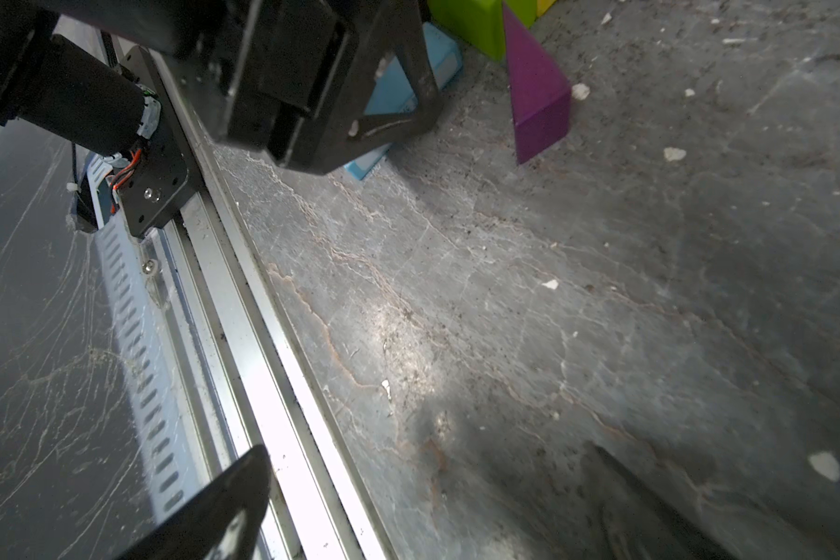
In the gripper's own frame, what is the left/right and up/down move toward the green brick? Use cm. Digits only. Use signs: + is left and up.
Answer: [-1.8, +12.7]
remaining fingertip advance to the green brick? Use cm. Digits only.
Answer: 14.2
